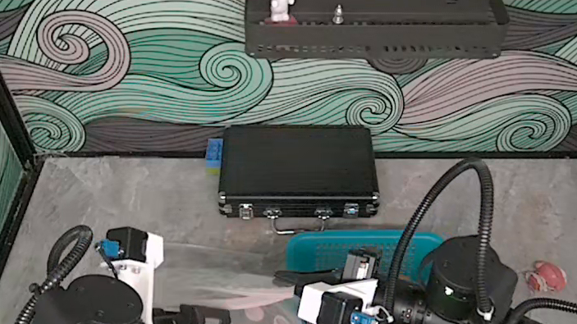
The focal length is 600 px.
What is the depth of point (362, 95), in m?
1.175
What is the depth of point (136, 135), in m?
1.238
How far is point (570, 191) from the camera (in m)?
1.186
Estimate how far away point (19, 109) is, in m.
1.197
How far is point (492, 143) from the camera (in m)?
1.269
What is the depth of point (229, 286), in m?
0.629
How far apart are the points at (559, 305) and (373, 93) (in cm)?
69.0
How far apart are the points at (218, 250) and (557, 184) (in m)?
0.689
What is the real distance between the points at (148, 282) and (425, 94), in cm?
80.4
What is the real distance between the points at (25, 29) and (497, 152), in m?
0.964
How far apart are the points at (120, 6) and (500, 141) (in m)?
0.802
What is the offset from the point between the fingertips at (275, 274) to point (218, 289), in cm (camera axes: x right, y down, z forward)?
-5.9, 1.6, -0.2
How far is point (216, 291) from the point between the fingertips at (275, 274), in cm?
6.5
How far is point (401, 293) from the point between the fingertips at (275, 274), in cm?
13.4
